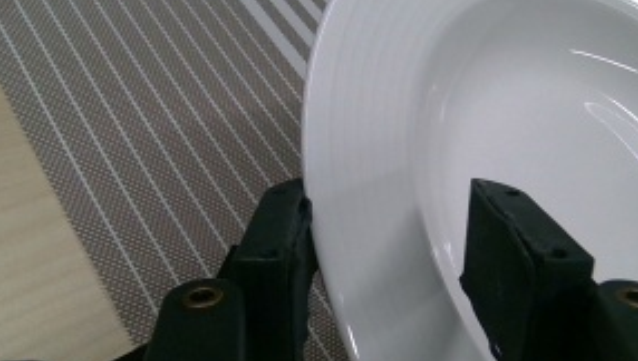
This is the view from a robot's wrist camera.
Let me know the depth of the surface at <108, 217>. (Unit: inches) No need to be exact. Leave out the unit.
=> 8
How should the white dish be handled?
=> Grip the rim gently and keep it level.
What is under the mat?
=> Table
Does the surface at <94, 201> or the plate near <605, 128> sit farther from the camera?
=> surface at <94, 201>
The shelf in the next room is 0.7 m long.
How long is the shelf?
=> 0.7 m
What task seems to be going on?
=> The gripper seems to be grasping a dish by its rim.
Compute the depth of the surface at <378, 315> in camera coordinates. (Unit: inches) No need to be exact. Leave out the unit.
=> 3
